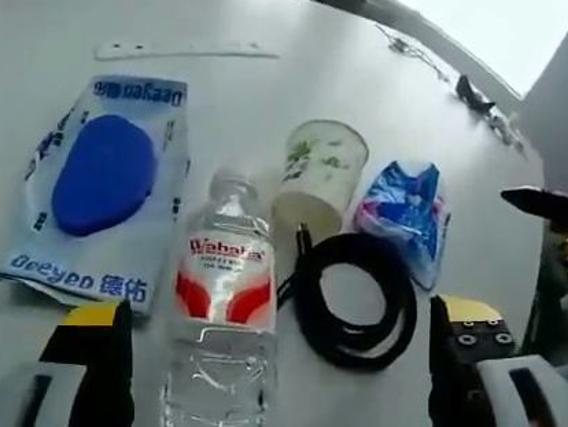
Is the width of the paper cup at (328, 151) smaller than 3.3 cm? Return a boolean.
False
what's the camera-frame offset from the crinkled blue wrapper at (404, 212) to the paper cup at (328, 151) (left/right, up/down, forward/back)? No need to be exact.
Left by 9 cm, up by 5 cm, back by 5 cm
